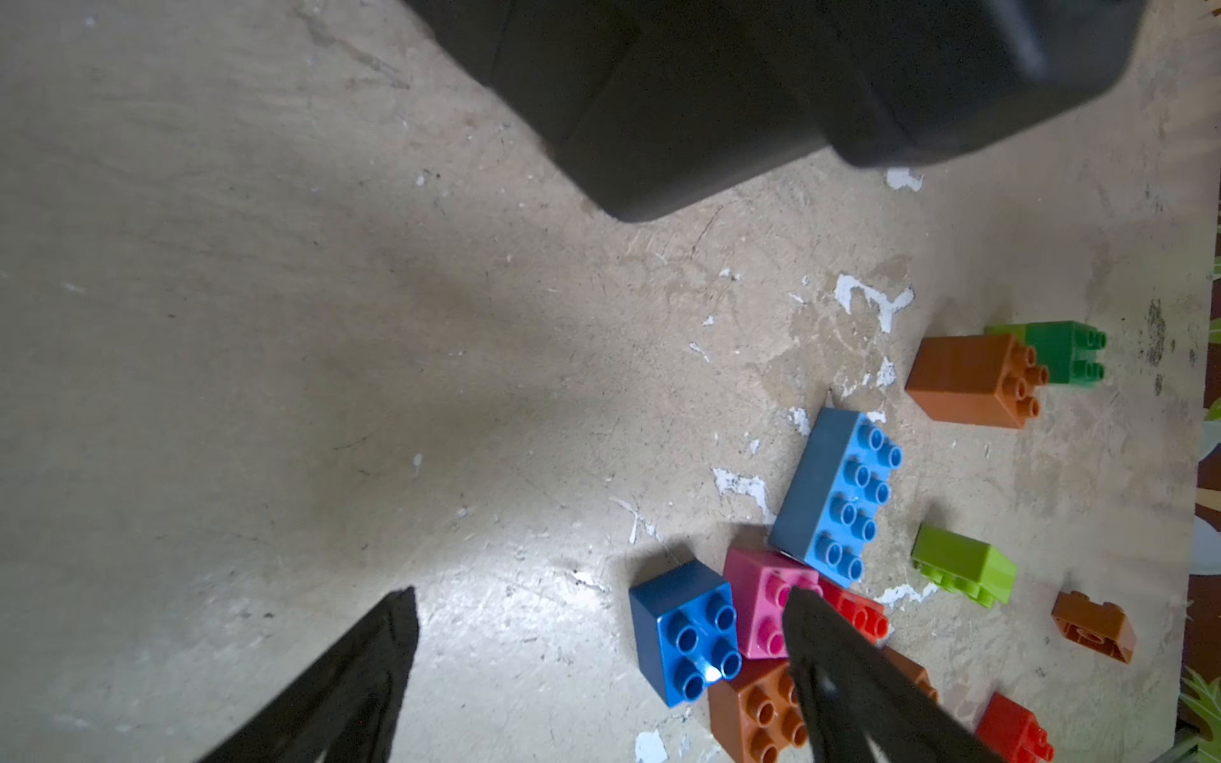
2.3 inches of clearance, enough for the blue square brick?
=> yep
